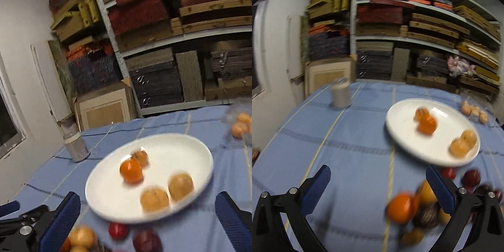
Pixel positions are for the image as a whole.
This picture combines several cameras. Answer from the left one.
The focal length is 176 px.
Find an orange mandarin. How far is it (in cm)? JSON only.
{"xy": [131, 171], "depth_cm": 34.1}
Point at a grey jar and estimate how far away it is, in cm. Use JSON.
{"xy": [75, 144], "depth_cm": 51.2}
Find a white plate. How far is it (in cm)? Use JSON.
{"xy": [195, 158], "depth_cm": 35.0}
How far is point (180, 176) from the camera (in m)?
0.267
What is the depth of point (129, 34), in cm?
115.3
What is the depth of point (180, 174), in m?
0.271
